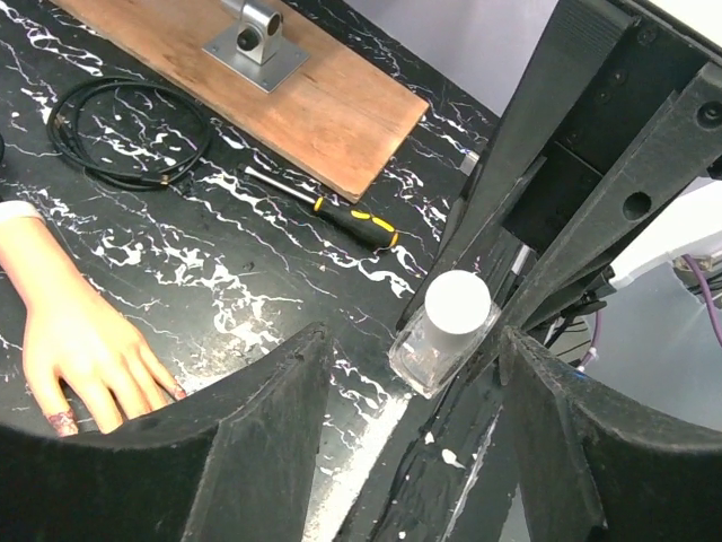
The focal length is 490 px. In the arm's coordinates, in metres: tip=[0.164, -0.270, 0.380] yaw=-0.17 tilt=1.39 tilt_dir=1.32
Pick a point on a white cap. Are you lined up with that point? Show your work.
White cap: pixel (458, 304)
Going straight down, the gripper lands at: (413, 333)
Gap right in the picture ≈ -0.002 m
Gap up in the picture ≈ -0.005 m (measured in the arm's xy plane; from this camera angle, the point appears above the landing spot)
Picture right, in the arm's axes = (cos(yaw), sin(yaw)) = (cos(-0.17), sin(-0.17)) = (0.986, -0.169)
Picture up, in the arm's axes = (-sin(yaw), cos(yaw)) = (0.169, 0.986)
Move = gap right × picture right + gap up × picture up = -0.002 × (0.986, -0.169) + (-0.005) × (0.169, 0.986) = (-0.003, -0.005) m
Goal = tip + move = (0.164, -0.270) + (-0.003, -0.005) = (0.161, -0.275) m
Distance to move = √((-0.003)² + (-0.005)²) = 0.006 m
Lined up (within 0.02 m)? 0.006 < 0.02, so yes
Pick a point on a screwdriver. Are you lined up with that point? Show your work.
Screwdriver: pixel (364, 226)
Going straight down, the gripper lands at: (413, 333)
Gap right in the picture ≈ 0.077 m (measured in the arm's xy plane; from this camera angle, the point appears left of the landing spot)
Gap up in the picture ≈ 0.270 m
Picture right, in the arm's axes = (cos(yaw), sin(yaw)) = (cos(-0.17), sin(-0.17)) = (0.986, -0.169)
Picture up, in the arm's axes = (-sin(yaw), cos(yaw)) = (0.169, 0.986)
Move = gap right × picture right + gap up × picture up = 0.077 × (0.986, -0.169) + 0.270 × (0.169, 0.986) = (0.122, 0.253) m
Goal = tip + move = (0.164, -0.270) + (0.122, 0.253) = (0.286, -0.017) m
Distance to move = √(0.122² + 0.253²) = 0.281 m
Lined up (within 0.02 m)? 0.281 ≥ 0.02, so no
